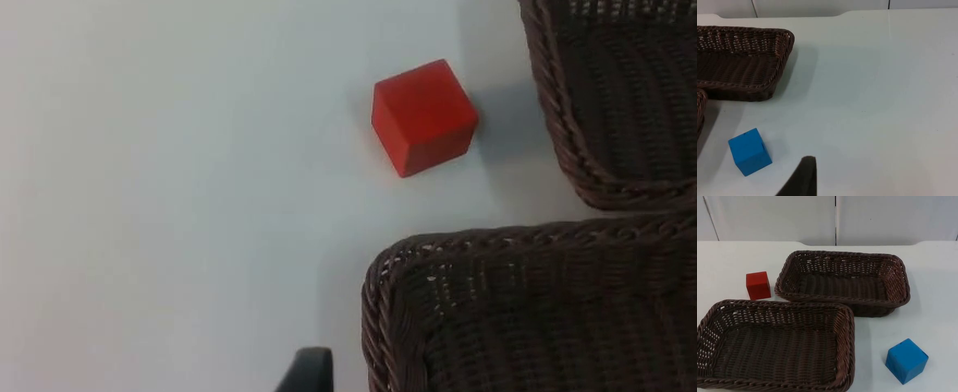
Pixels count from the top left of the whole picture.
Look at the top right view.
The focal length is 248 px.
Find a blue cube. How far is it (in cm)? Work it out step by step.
Position in the image: (750, 152)
Edge pixels: (740, 134), (757, 170)
Span in the image = sqrt((757 - 740)**2 + (170 - 134)**2) = 40 px
Real span ~ 6.6 cm
Depth = focal length * real span / span in the image = 248 * 6.6 / 40 = 40.9 cm
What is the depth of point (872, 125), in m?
0.463
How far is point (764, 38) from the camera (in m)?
0.577
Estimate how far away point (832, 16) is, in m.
0.743
